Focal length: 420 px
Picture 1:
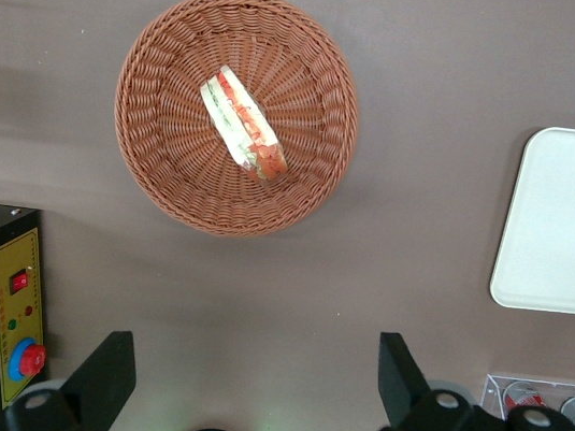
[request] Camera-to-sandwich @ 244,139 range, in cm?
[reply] 45.0
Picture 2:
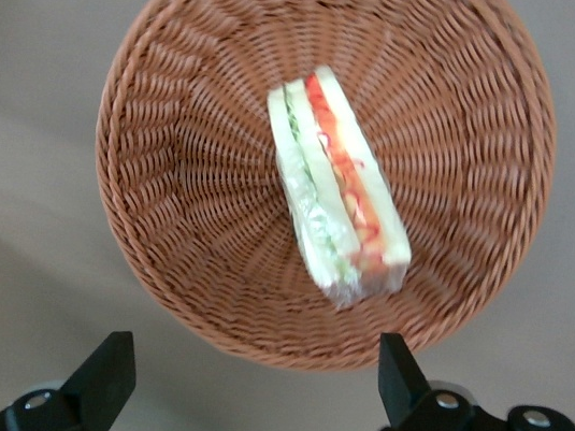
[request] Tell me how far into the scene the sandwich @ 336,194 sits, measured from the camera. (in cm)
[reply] 22.3
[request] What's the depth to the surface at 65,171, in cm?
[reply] 33.4
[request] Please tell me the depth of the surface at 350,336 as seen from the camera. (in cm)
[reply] 31.2
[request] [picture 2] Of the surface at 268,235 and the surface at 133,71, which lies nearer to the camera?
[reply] surface at 133,71
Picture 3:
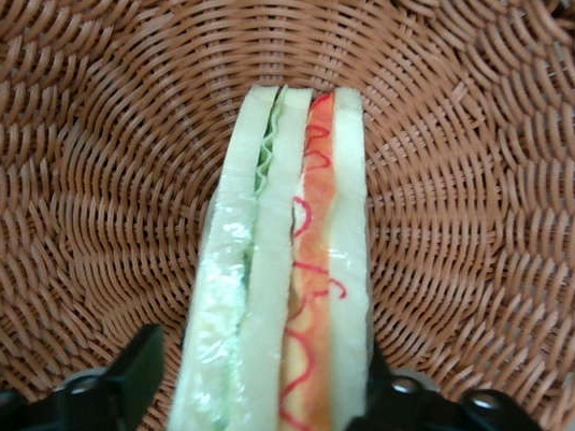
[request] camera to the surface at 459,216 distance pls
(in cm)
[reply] 19.7
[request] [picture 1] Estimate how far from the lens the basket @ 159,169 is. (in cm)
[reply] 54.6
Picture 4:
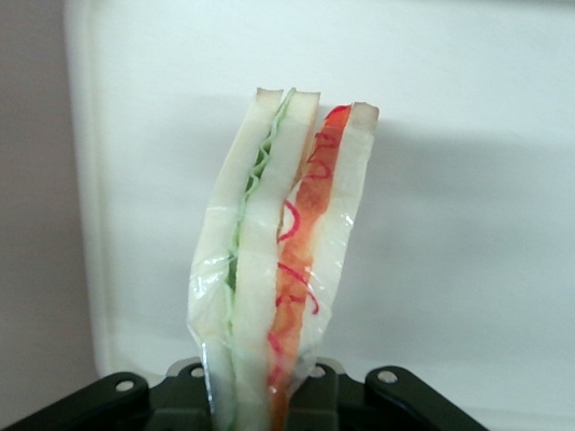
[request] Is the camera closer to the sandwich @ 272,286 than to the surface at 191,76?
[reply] yes
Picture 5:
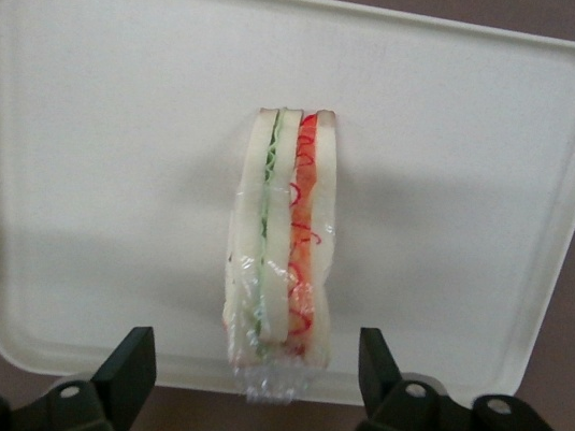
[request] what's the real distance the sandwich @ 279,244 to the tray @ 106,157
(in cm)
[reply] 13.2
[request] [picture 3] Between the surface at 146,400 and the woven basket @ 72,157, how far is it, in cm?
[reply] 11.7
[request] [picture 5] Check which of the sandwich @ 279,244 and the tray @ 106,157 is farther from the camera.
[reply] tray
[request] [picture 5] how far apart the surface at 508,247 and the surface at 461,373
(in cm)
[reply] 10.1
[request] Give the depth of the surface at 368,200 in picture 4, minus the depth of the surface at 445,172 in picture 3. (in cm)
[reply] 3.8
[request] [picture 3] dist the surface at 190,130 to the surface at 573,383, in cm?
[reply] 19.7
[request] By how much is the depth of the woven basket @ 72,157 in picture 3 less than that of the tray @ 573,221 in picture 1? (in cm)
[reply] 38.9
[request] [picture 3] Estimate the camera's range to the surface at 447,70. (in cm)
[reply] 18.1
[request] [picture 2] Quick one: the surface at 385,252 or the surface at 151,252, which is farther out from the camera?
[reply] surface at 151,252
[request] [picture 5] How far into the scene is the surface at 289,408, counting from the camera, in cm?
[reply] 31.3
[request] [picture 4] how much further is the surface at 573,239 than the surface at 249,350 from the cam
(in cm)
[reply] 12.6
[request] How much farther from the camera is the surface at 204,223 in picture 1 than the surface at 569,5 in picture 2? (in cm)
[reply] 26.3
